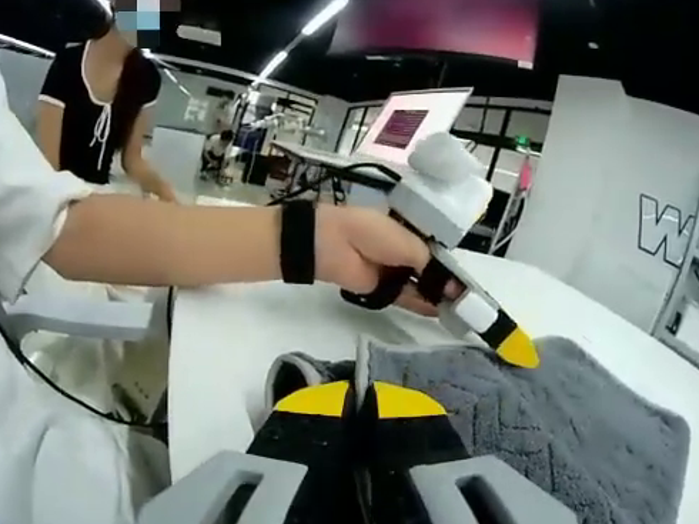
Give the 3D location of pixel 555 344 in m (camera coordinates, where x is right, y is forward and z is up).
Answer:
(0.224, 0.265, -0.094)

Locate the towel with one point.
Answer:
(564, 431)

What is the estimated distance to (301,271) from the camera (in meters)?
0.21

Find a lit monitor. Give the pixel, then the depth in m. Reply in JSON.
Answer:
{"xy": [414, 124], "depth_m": 0.638}

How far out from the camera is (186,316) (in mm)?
188

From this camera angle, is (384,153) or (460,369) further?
(384,153)

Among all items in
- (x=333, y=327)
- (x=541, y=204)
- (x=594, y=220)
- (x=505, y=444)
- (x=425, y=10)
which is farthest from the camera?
(x=541, y=204)

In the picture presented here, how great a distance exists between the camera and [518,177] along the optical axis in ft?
8.04

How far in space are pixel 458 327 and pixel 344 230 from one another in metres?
0.12

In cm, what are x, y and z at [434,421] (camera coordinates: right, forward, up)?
(2.6, 8.0, -4.9)

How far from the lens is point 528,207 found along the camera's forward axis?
2.42m

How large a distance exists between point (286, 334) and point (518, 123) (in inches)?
159.07

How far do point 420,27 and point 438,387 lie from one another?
73.3cm

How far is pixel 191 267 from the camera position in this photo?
0.663 feet

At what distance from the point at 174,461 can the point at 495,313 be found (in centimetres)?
21.8

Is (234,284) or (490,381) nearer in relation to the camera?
(490,381)

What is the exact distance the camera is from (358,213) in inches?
8.36

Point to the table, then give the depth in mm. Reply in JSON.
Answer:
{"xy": [234, 331], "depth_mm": 193}

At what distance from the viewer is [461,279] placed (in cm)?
20.7

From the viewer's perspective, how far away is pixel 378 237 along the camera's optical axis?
0.21 m
